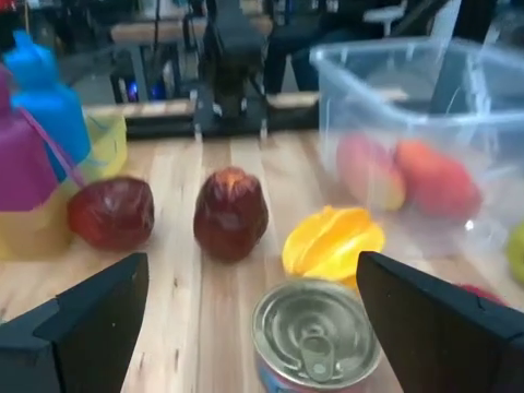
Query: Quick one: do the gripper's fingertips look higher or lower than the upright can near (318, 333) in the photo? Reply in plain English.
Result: The gripper's fingertips are higher in the photo.
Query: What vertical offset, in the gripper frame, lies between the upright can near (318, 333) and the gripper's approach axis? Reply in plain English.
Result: In the eye-in-hand camera, the up/down gap between the gripper's aim and the upright can near (318, 333) is 4.2 in down.
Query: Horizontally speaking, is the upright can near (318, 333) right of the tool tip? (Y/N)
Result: Y
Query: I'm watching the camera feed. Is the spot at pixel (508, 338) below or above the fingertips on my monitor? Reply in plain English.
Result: The spot at pixel (508, 338) appears below the fingertips in the photo.
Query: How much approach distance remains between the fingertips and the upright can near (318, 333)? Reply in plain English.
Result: The fingertips would draw level with the upright can near (318, 333) after a forward move of 3.6 in.
